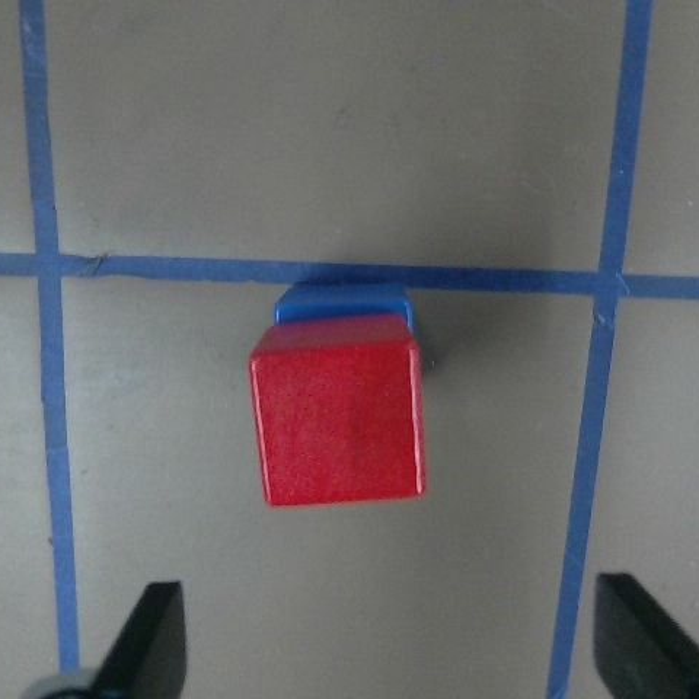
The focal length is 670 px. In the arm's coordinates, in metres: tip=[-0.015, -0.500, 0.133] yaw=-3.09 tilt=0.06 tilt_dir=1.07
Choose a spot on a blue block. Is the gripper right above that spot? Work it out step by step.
Blue block: pixel (307, 302)
Where the gripper would land: (373, 434)
Error right in the image: about -0.025 m
Error up in the image: about 0.063 m
Image right, in the arm's axes = (cos(yaw), sin(yaw)) = (cos(-3.09), sin(-3.09)) = (-0.999, -0.052)
Image up, in the arm's axes = (-sin(yaw), cos(yaw)) = (0.052, -0.999)
Move = error right * image right + error up * image up = -0.025 * (-0.999, -0.052) + 0.063 * (0.052, -0.999) = (0.028, -0.062) m
Target = tip + move = (-0.015, -0.500) + (0.028, -0.062) = (0.013, -0.562) m
Length of the move = sqrt(0.028^2 + (-0.062)^2) = 0.068 m
Lined up (within 0.02 m)? 0.068 >= 0.02, so no
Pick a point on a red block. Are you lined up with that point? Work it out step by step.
Red block: pixel (337, 385)
Where the gripper would land: (373, 434)
Error right in the image: about -0.013 m
Error up in the image: about 0.043 m
Image right, in the arm's axes = (cos(yaw), sin(yaw)) = (cos(-3.09), sin(-3.09)) = (-0.999, -0.052)
Image up, in the arm's axes = (-sin(yaw), cos(yaw)) = (0.052, -0.999)
Move = error right * image right + error up * image up = -0.013 * (-0.999, -0.052) + 0.043 * (0.052, -0.999) = (0.015, -0.042) m
Target = tip + move = (-0.015, -0.500) + (0.015, -0.042) = (0.000, -0.542) m
Length of the move = sqrt(0.015^2 + (-0.042)^2) = 0.045 m
Lined up (within 0.02 m)? 0.045 >= 0.02, so no
